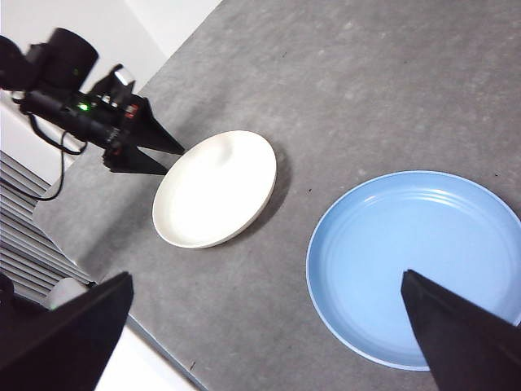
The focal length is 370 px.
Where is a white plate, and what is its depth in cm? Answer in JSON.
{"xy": [216, 189], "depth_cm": 54.2}
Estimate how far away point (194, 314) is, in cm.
43.8
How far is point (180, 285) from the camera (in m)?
0.473
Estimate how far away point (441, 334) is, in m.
0.098
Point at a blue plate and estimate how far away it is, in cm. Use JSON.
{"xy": [436, 224], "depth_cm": 37.0}
